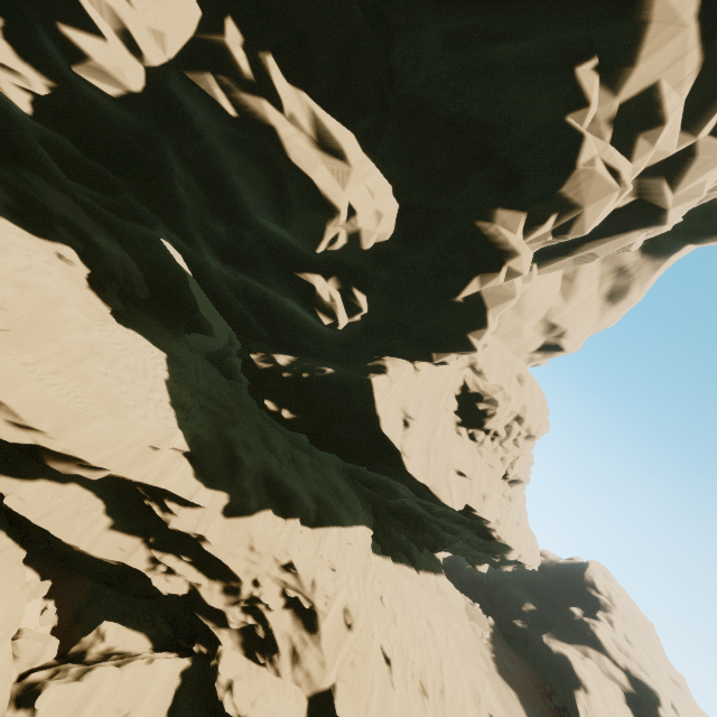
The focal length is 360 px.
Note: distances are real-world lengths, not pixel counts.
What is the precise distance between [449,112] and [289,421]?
12709mm

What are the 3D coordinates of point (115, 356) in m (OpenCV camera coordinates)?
(-8.52, -0.06, 12.59)

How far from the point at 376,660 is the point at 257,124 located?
19.8m

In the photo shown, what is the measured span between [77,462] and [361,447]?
344 inches

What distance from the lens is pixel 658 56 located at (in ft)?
36.4

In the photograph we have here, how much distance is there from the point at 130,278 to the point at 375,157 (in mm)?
11348

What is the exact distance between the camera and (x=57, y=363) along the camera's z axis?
10.4 meters

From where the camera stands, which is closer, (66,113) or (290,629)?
(66,113)

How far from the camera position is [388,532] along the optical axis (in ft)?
107

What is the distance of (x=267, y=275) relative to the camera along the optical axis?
15.0m

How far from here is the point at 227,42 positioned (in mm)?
10016

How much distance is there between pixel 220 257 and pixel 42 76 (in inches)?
279

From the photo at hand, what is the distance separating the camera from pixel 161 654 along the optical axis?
12102 mm

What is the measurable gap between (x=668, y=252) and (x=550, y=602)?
59624 millimetres

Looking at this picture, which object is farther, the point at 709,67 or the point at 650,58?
the point at 709,67

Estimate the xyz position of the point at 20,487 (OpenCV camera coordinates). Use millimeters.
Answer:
(-9356, 3584, 9930)

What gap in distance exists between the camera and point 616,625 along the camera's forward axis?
55156 mm

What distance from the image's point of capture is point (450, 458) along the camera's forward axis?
1614 cm

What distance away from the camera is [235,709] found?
11.0 m

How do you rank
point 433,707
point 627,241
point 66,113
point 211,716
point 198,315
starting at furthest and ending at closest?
point 198,315 > point 627,241 > point 433,707 > point 211,716 > point 66,113

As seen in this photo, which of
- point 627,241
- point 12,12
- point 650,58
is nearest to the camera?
point 12,12

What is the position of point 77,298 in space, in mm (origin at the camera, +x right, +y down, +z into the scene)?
(-9235, -1972, 11797)

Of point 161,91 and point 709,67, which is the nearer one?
point 161,91
